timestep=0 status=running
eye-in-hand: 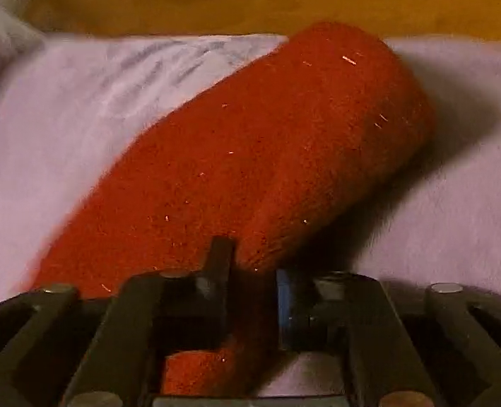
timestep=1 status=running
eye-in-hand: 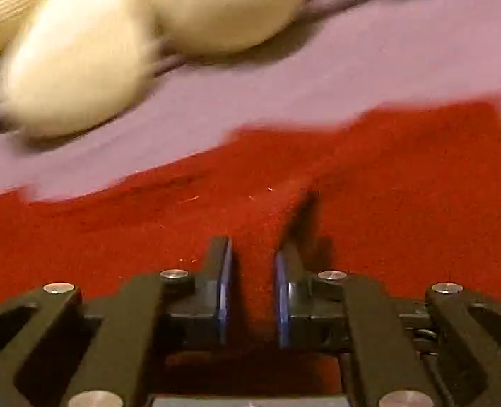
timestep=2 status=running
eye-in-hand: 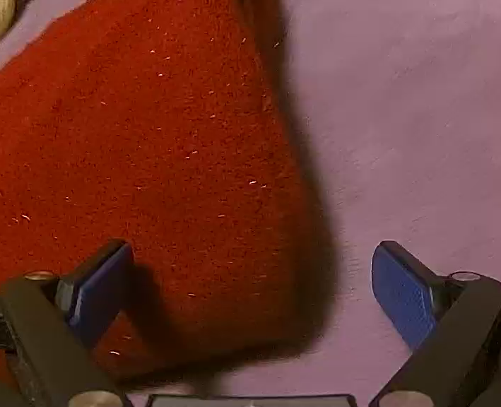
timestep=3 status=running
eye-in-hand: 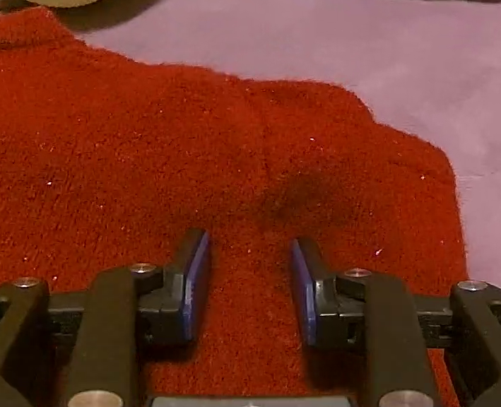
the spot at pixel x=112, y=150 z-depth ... 0.141 m
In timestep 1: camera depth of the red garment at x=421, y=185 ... 0.240 m
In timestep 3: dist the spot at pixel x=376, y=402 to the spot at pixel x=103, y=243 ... 0.087 m
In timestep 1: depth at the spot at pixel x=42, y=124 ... 0.468 m
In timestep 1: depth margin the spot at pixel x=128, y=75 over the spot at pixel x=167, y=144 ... 0.062 m
